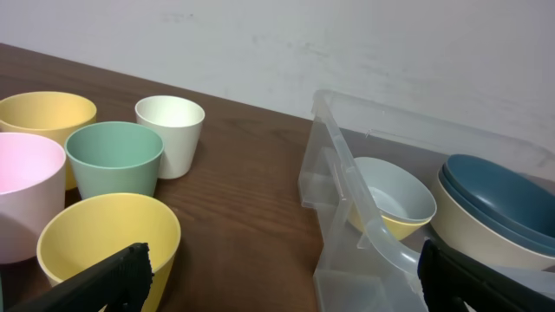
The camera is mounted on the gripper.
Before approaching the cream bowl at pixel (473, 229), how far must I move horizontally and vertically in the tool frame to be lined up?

22.0 cm to the right and 14.0 cm down.

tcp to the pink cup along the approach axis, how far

8.5 cm.

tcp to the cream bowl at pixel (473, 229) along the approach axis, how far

17.7 cm.

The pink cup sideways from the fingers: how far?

16.8 cm to the left.

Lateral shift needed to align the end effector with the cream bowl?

22.0 cm to the right.

